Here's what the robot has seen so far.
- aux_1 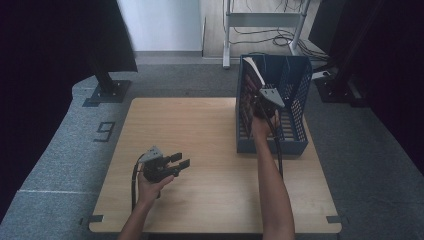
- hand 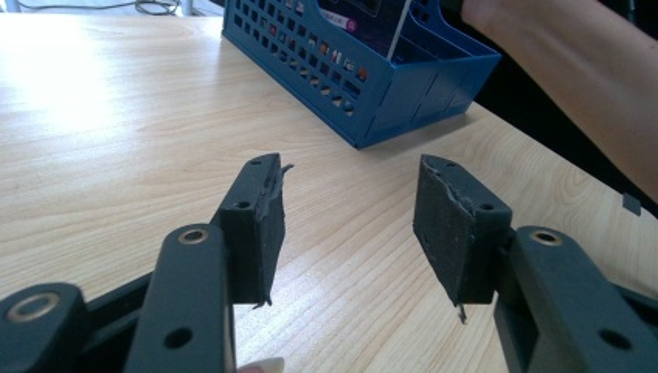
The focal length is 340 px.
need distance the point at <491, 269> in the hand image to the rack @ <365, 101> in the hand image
9.8 inches
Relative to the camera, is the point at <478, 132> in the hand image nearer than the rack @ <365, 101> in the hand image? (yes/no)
no
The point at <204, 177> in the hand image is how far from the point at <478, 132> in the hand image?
14.5 inches
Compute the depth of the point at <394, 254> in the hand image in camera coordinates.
9.8 inches
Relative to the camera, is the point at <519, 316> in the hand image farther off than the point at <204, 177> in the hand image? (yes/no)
no
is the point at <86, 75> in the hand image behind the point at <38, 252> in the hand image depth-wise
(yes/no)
yes
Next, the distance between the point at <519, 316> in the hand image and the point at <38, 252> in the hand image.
8.6 inches
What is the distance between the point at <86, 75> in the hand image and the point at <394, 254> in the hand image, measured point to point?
11.9 inches
